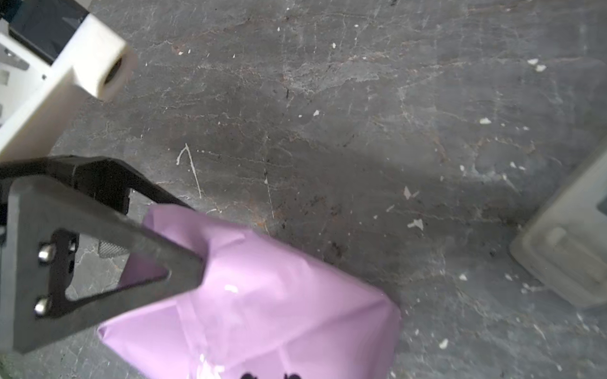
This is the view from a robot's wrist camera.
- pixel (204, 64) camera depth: 39 centimeters
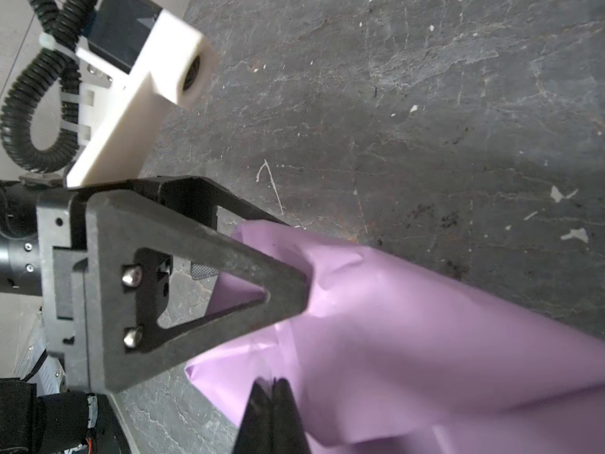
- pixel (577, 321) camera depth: 18 centimeters
